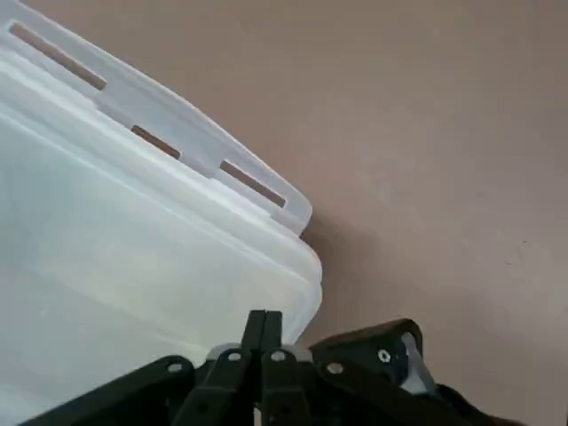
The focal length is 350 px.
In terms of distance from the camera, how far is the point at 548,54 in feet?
1.00

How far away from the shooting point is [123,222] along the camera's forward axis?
24.7 centimetres

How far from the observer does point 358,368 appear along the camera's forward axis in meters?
0.10

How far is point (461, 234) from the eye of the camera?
0.33 m

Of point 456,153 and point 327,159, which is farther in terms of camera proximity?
point 456,153

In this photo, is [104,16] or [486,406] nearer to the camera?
[104,16]

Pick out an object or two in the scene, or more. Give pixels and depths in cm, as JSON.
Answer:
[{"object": "lid", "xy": [133, 257], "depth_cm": 25.6}]

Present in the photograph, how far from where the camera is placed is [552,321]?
39.1 cm

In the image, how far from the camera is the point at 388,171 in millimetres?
301

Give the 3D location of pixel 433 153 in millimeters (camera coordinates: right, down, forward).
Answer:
(132, -58, 305)

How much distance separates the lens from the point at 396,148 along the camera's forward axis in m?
0.30

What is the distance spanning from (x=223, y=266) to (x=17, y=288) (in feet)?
0.47

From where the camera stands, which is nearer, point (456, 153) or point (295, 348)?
point (295, 348)

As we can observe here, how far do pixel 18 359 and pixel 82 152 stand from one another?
213 mm

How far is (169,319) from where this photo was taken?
0.27 meters

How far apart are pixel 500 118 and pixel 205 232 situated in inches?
11.62

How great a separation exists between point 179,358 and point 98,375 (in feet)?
0.70

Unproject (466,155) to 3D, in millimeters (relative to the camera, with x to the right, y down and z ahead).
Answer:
(166, -57, 313)
